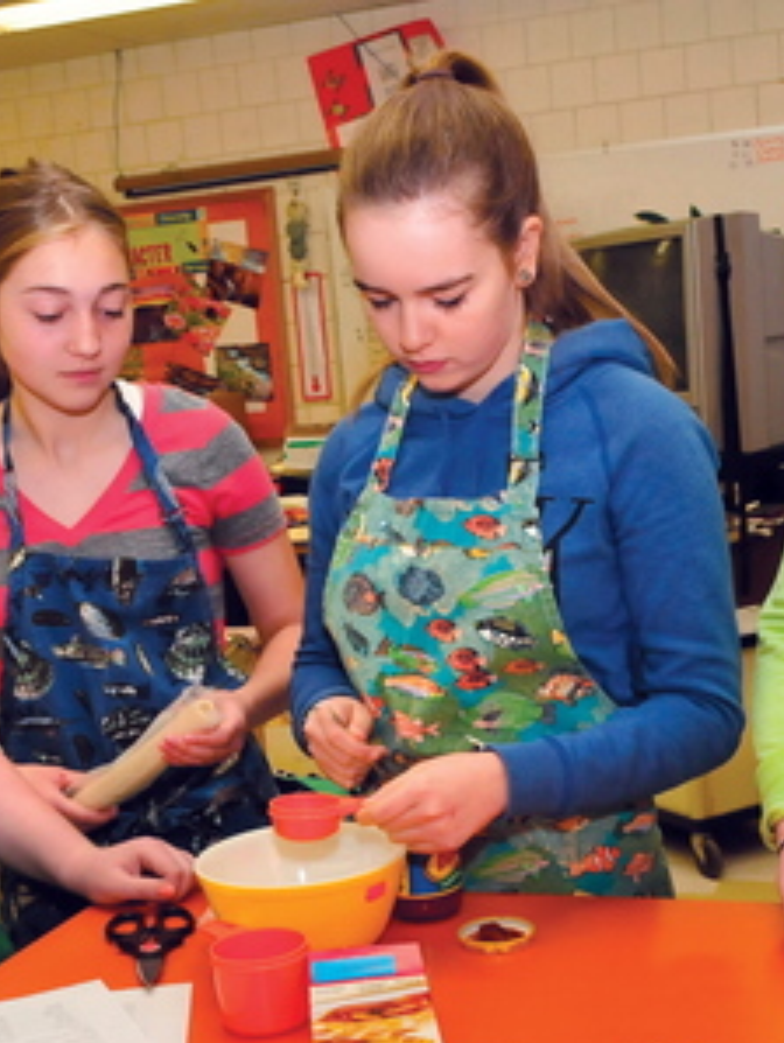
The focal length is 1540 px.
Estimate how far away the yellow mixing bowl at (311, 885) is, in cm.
140.8
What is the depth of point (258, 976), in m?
1.262
